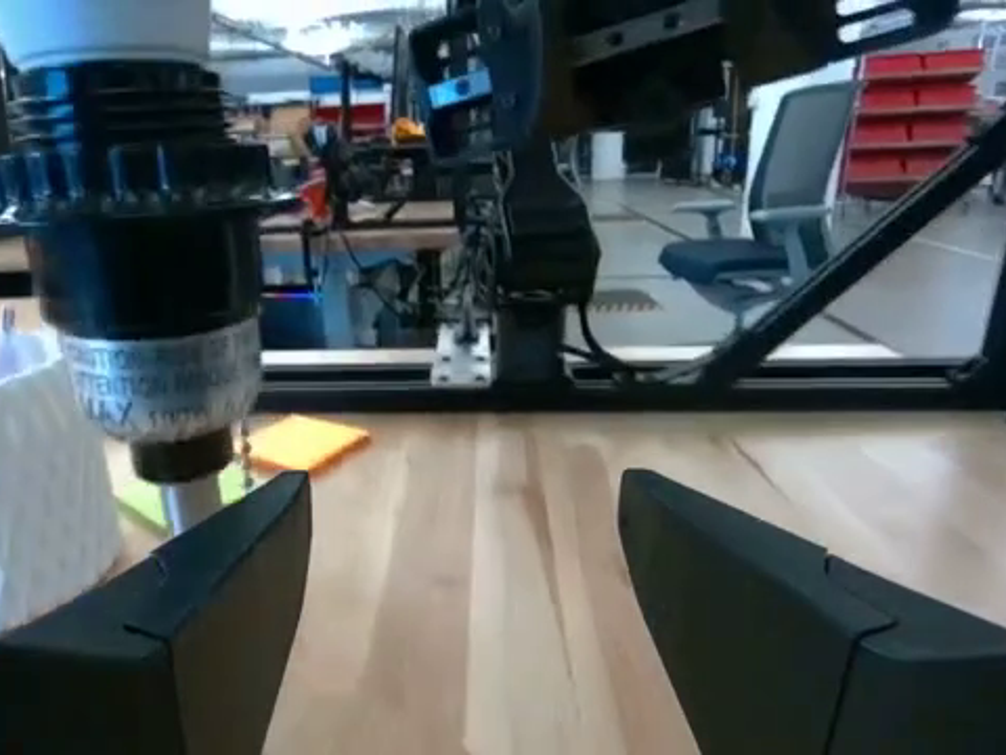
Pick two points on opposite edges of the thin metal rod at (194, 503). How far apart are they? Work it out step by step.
Physical size ~ 1.0 cm
Edges: (164, 511), (219, 498)
Apparent size = sqrt((219 - 164)**2 + (511 - 498)**2) = 57 px
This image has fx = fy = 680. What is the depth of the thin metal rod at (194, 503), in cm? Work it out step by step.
Depth = focal length * physical size / apparent size = 680 * 1.0 / 57 = 11.9 cm
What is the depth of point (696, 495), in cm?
9.4
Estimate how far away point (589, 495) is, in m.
0.424
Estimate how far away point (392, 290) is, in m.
2.493
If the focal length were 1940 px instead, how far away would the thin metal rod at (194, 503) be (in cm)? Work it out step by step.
Depth = focal length * physical size / apparent size = 1940 * 1.0 / 57 = 34.0 cm
